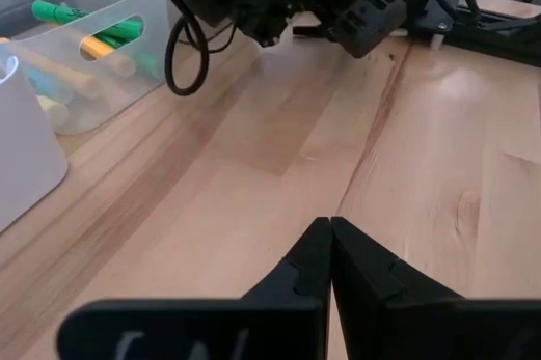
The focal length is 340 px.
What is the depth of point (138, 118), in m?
0.285
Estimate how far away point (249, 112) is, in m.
0.297
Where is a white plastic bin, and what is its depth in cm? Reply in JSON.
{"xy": [97, 91], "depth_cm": 25.9}
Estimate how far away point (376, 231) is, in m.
0.225
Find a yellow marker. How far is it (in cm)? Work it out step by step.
Pixel: (55, 109)
Endpoints: (47, 96), (64, 122)
Size in the image = sqrt((64 - 47)^2 + (122 - 96)^2) = 31 px
Actual size: about 2.2 cm
Distance from the camera = focal length * actual size / size in the image = 340 * 2.2 / 31 = 24.1 cm
